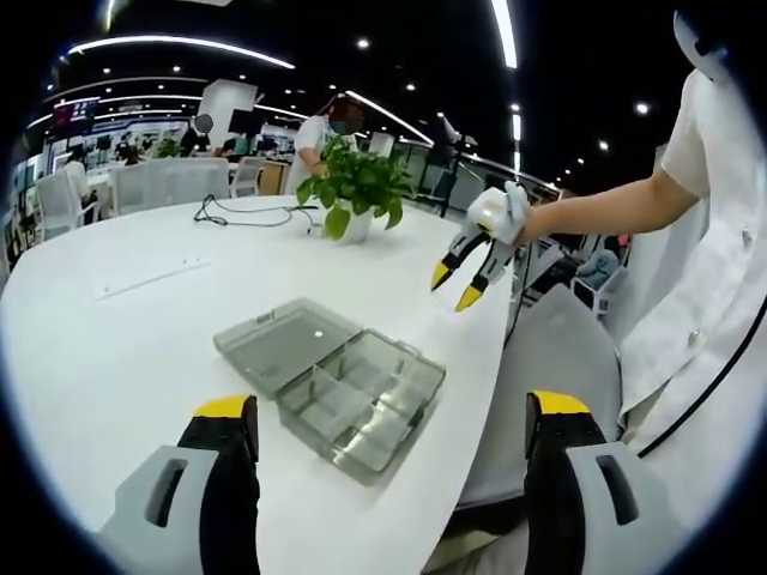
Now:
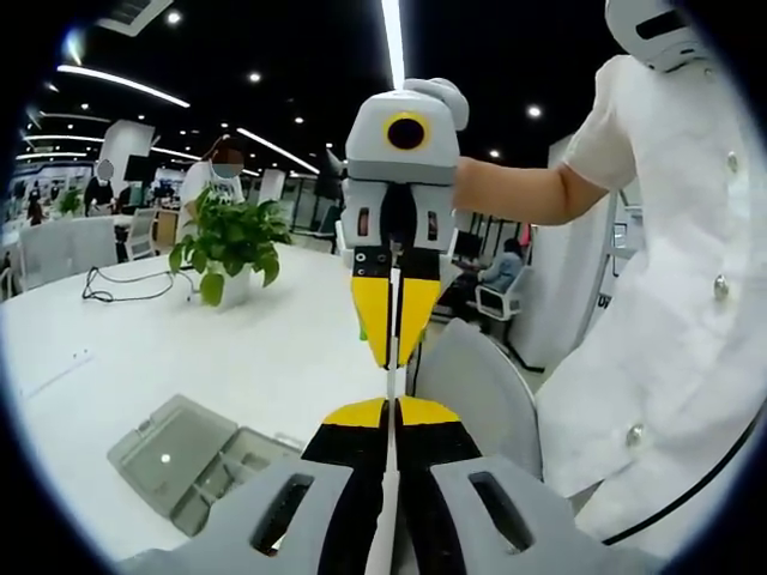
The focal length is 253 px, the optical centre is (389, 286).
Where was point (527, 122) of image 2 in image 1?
[636, 117]
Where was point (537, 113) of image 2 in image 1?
[645, 109]
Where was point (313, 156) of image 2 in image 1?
[423, 123]
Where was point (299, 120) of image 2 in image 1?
[410, 87]
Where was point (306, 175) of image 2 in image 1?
[415, 141]
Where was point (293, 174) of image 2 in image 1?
[402, 139]
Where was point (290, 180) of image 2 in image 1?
[399, 145]
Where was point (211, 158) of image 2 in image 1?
[328, 114]
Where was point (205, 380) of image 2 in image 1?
[326, 294]
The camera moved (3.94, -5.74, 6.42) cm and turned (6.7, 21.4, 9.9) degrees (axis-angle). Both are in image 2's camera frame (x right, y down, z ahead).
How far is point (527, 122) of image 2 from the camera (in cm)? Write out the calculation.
In image 1: (636, 117)
Lens distortion: too large to triangulate
Depth ~ 237.3 cm
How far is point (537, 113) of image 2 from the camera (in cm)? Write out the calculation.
In image 1: (645, 109)
Lens distortion: too large to triangulate
Depth ~ 208.9 cm
